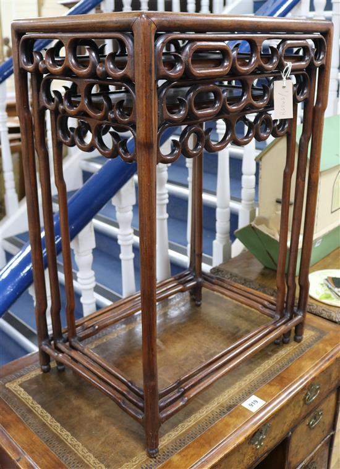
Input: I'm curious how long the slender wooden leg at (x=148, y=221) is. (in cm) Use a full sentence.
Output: Lengthwise, the slender wooden leg at (x=148, y=221) comes in at around 67.0 centimetres.
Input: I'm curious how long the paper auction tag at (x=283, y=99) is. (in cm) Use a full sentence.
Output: Lengthwise, the paper auction tag at (x=283, y=99) comes in at around 6.8 centimetres.
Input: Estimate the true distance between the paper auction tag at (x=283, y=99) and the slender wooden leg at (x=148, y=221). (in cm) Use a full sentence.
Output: Between the paper auction tag at (x=283, y=99) and the slender wooden leg at (x=148, y=221), the distance is 36.7 centimetres.
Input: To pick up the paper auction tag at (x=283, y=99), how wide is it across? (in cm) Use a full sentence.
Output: The width of the paper auction tag at (x=283, y=99) is 3.3 centimetres.
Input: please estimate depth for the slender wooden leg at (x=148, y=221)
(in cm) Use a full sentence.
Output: The z-distance from the camera to the slender wooden leg at (x=148, y=221) is 113.6 centimetres.
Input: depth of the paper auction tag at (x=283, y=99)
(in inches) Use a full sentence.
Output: From where the picture was taken, the paper auction tag at (x=283, y=99) is about 51.8 inches away.
